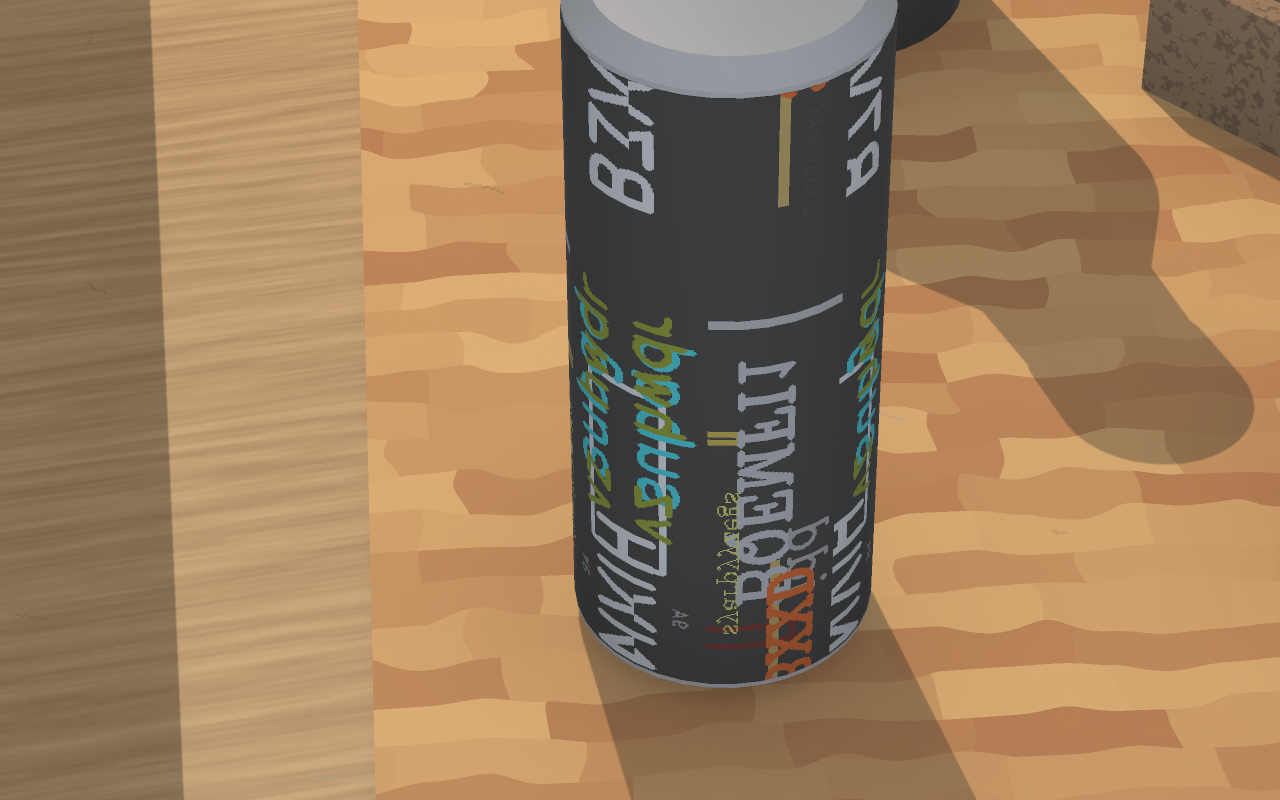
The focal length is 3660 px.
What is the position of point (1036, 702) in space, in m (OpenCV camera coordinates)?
(0.069, 0.053, 0.638)

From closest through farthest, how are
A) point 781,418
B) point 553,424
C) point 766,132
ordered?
point 766,132 → point 781,418 → point 553,424

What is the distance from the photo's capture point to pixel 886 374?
2.320ft

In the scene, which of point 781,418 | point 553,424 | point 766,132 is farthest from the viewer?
point 553,424

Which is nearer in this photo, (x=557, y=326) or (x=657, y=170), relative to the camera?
(x=657, y=170)

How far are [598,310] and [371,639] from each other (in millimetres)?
91

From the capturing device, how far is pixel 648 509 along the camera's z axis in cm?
61.4

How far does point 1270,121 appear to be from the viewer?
0.76 metres

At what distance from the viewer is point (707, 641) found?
628 millimetres

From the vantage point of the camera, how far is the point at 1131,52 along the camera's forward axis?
2.593 feet

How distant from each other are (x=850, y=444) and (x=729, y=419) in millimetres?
27

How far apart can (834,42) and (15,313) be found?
0.23 metres

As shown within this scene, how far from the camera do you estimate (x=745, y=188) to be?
0.57 metres

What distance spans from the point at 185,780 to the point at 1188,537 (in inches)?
7.41

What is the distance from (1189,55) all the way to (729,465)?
208mm

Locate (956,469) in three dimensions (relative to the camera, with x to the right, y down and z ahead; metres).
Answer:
(0.059, 0.013, 0.686)

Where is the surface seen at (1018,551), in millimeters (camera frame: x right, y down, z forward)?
(69, 28, 668)

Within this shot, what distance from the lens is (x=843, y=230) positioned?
1.904 ft

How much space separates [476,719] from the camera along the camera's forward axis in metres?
0.64

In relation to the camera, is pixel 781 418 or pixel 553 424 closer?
pixel 781 418

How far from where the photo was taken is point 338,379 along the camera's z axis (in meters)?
0.71

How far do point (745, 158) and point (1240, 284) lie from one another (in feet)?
0.64
